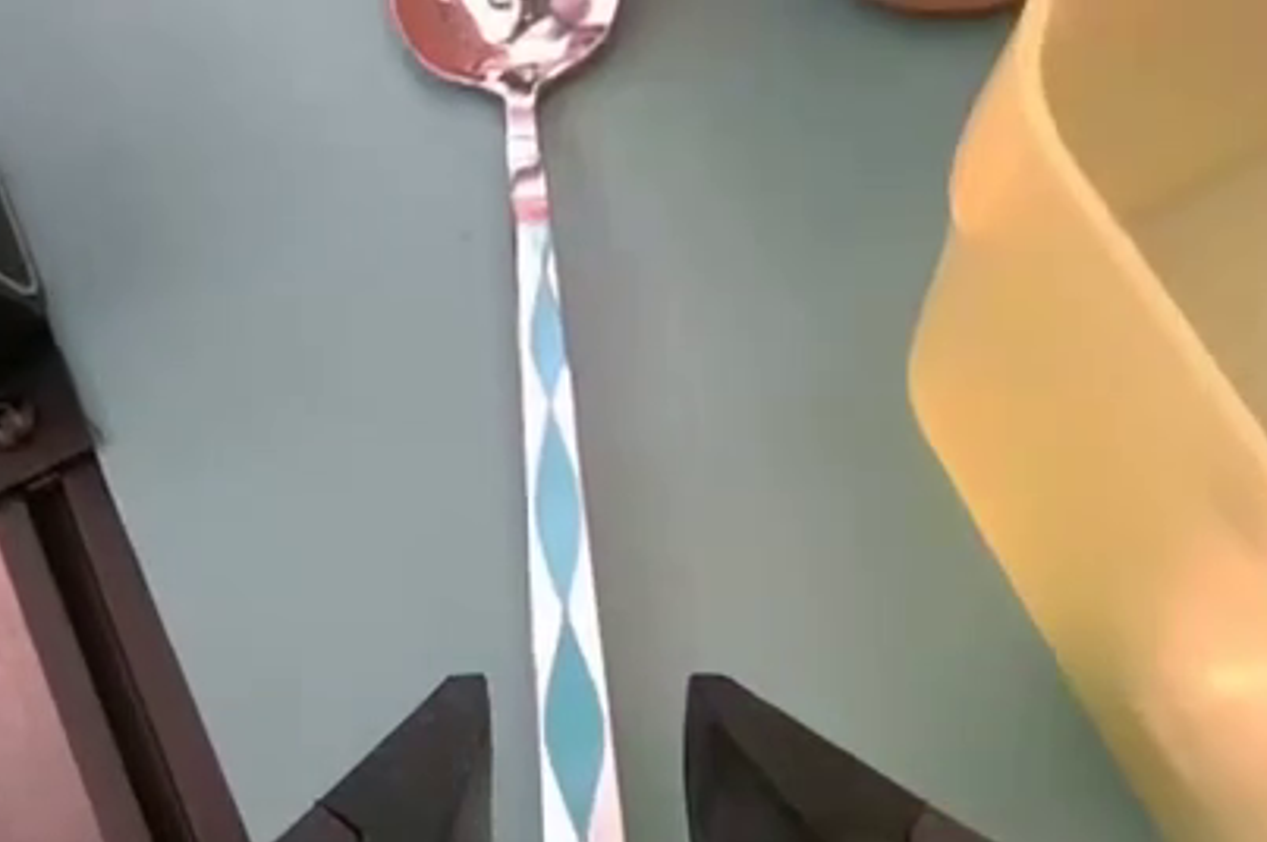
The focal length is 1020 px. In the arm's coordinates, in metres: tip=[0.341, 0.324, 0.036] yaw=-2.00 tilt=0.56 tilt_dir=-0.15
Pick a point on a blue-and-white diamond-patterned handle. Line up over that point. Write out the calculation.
Blue-and-white diamond-patterned handle: pixel (542, 438)
Where the gripper would land: (609, 734)
Error right in the picture ≈ -0.008 m
Error up in the picture ≈ 0.042 m
Picture right, in the arm's axes = (cos(yaw), sin(yaw)) = (cos(-2.00), sin(-2.00)) = (-0.416, -0.909)
Picture up, in the arm's axes = (-sin(yaw), cos(yaw)) = (0.909, -0.416)
Move = error right · picture right + error up · picture up = -0.008 · (-0.416, -0.909) + 0.042 · (0.909, -0.416) = (0.042, -0.010) m
Target = tip + move = (0.341, 0.324) + (0.042, -0.010) = (0.383, 0.314) m
Length of the move = √(0.042² + (-0.010)²) = 0.043 m
Lined up before the move (within 0.02 m)? 0.043 ≥ 0.02, so no
